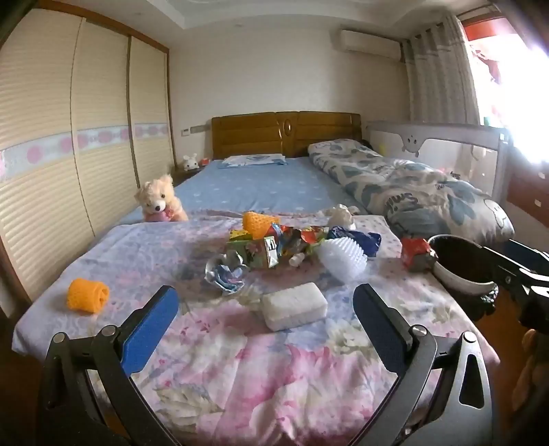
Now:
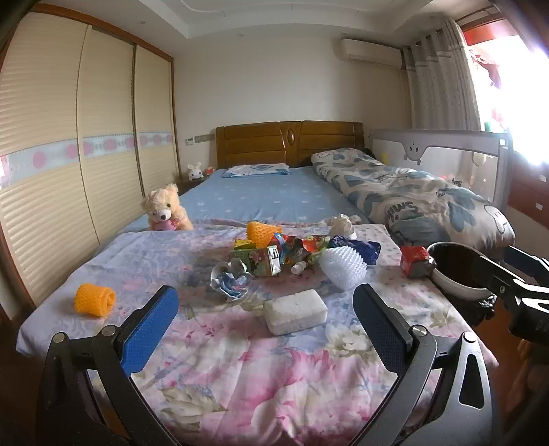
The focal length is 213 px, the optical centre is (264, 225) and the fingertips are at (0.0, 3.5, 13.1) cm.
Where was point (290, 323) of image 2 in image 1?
[289, 318]
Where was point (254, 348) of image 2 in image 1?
[252, 345]
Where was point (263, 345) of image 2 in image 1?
[261, 342]
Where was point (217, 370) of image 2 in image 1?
[213, 369]
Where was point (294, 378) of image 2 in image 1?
[294, 376]
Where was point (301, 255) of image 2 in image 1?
[299, 246]
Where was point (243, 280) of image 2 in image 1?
[239, 273]
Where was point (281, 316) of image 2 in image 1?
[279, 311]
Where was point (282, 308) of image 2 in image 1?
[280, 302]
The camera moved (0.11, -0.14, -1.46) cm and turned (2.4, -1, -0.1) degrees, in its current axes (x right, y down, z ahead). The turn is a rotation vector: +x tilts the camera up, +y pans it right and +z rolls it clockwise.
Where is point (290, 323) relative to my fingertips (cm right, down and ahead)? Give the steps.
In image 1: (289, 318)
Lens distortion: small
With the camera's turn undone = (289, 318) rotated by (-2.4, 1, 0.1) degrees = (293, 329)
Shift in y = 329 - 323 = 6 px, too small to triangulate
Estimated depth ≈ 24.8 cm
Right of the camera ≈ 3.3 cm
Down from the camera ≈ 12.4 cm
From the fingertips = (right, down, depth) - fingertips = (3.3, 12.4, 24.8) - (0.0, 3.5, 13.1) = (3.3, 8.9, 11.7) cm
Between the fingers? no
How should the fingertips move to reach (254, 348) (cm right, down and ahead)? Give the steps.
In image 1: (252, 345)
Lens distortion: too large to triangulate
Estimated depth ≈ 23.5 cm
Right of the camera ≈ -1.2 cm
Down from the camera ≈ 15.6 cm
From the fingertips = (right, down, depth) - fingertips = (-1.2, 15.6, 23.5) - (0.0, 3.5, 13.1) = (-1.2, 12.1, 10.4) cm
Between the fingers? no
